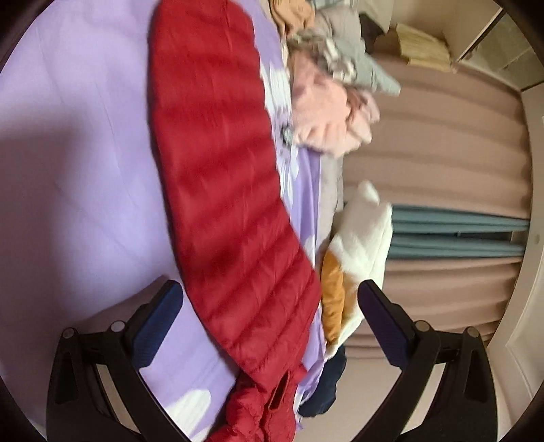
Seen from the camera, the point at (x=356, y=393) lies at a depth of 111 cm.
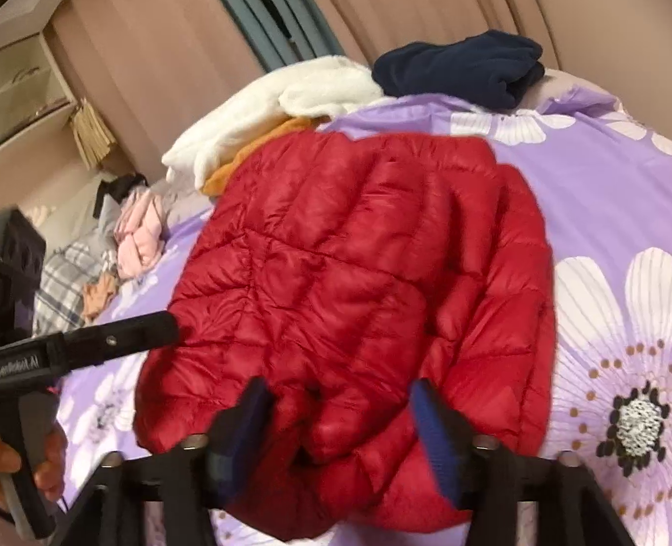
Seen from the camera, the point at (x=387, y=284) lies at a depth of 12 cm.
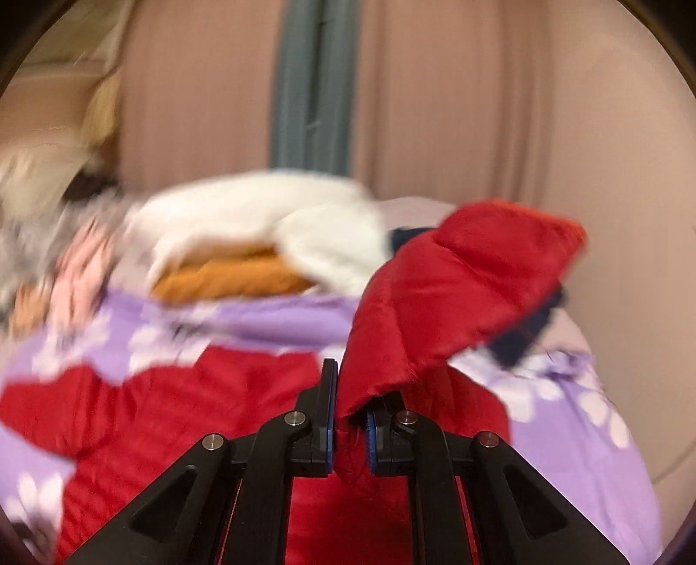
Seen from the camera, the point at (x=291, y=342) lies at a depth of 44 cm.
